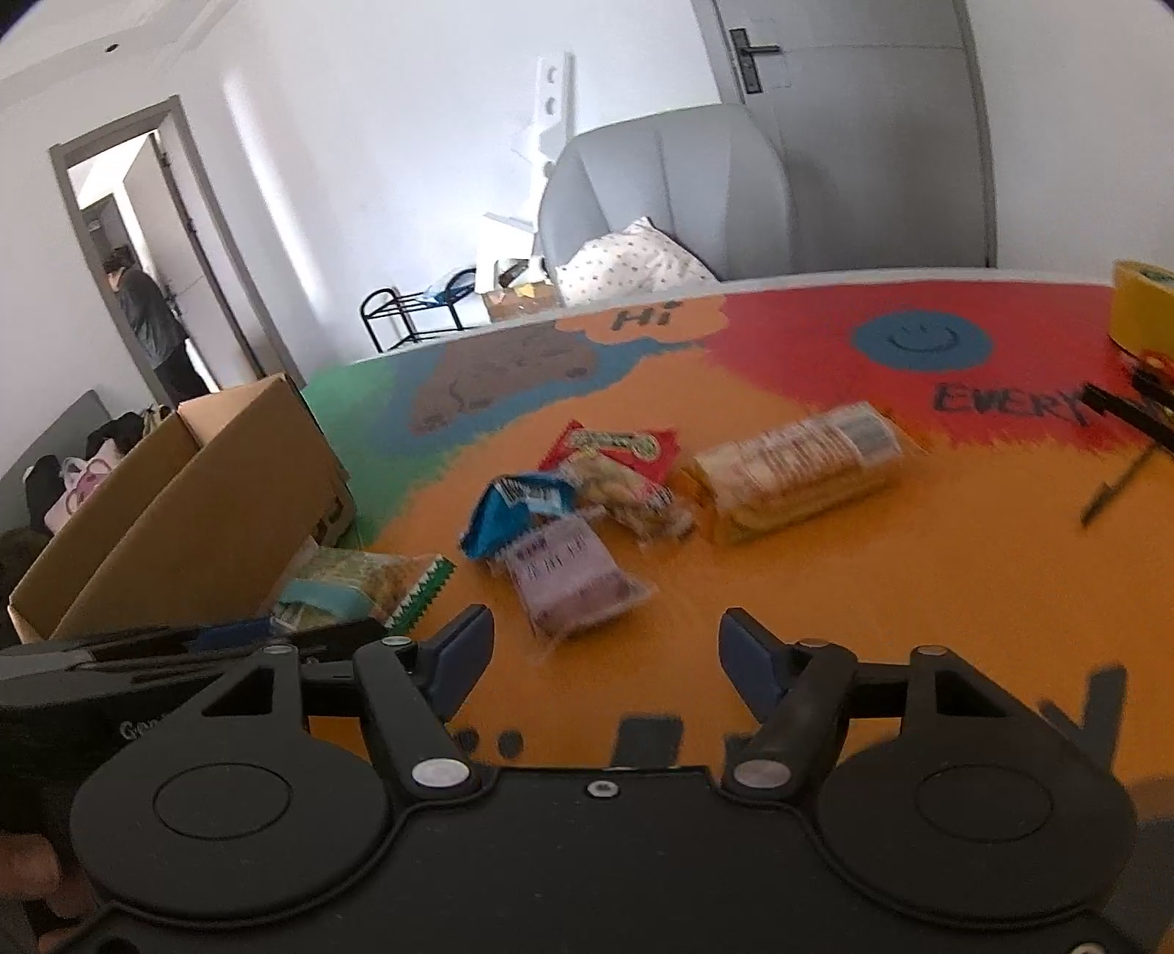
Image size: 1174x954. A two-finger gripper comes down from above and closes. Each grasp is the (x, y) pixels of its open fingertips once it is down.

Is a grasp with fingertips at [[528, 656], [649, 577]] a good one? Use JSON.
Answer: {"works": true}

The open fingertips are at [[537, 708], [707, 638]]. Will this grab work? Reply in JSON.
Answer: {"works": false, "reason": "misses"}

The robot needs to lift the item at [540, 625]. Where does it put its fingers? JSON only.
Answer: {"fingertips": [[512, 649], [638, 556]]}

